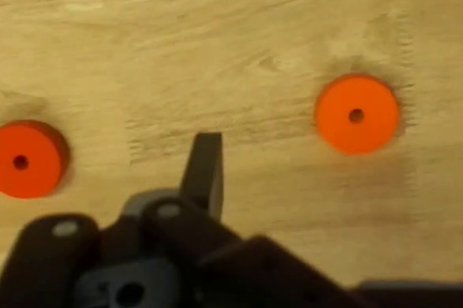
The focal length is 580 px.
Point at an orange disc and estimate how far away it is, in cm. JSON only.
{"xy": [357, 105], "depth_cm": 26.2}
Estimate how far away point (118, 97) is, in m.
0.272
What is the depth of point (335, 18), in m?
0.263
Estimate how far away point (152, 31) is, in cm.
26.5
